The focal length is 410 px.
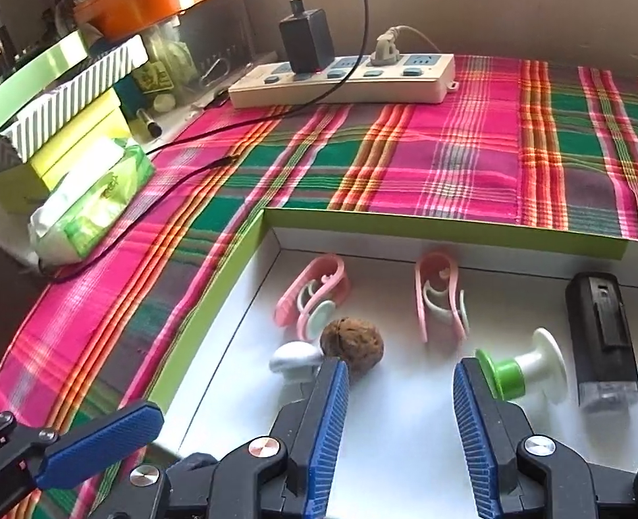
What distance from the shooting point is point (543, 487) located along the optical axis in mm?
61

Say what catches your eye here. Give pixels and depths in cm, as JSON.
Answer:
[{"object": "white knob", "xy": [295, 357], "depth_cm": 17.7}, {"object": "power strip", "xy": [344, 87], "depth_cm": 38.2}, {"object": "green-and-white spool", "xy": [521, 373], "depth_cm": 13.9}, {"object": "walnut", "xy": [353, 344], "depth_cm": 16.9}]

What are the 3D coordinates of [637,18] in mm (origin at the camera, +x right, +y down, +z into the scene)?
(366, -305, 311)

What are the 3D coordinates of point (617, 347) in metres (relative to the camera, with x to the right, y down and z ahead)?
(0.123, 0.037, 0.132)

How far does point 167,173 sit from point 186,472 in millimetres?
365

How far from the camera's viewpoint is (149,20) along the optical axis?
434mm

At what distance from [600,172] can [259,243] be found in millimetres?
238

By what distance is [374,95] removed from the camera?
0.37 m

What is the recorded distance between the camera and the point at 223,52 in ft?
1.82

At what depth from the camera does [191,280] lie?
271 millimetres

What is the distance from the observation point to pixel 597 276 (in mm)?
158

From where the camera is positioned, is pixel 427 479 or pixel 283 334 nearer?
pixel 427 479

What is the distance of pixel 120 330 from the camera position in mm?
260

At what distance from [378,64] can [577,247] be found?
0.971ft

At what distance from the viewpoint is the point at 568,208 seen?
22.1 centimetres

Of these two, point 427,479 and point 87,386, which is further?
point 87,386

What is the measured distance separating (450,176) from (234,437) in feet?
0.71

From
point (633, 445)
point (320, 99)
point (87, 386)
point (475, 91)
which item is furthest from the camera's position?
point (320, 99)
